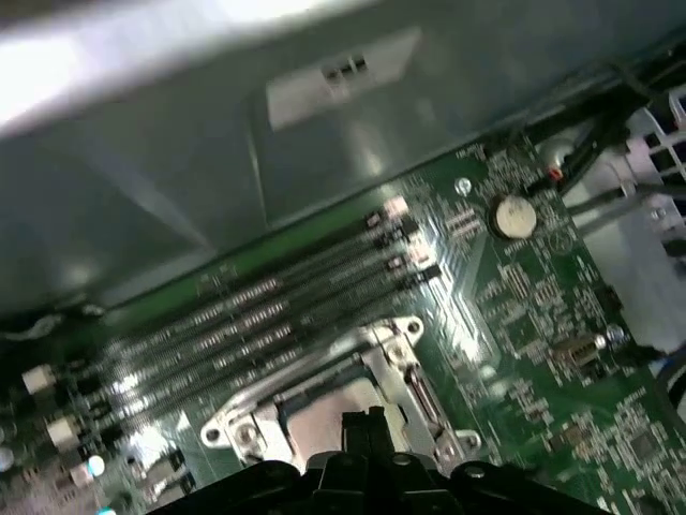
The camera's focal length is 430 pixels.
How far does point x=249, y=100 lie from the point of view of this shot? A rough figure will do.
About 7 cm.
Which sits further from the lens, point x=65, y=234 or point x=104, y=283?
Point x=104, y=283.
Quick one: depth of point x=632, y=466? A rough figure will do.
About 20 cm.
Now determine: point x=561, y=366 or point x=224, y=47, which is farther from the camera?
Point x=561, y=366.
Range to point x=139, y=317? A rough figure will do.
About 17 cm.
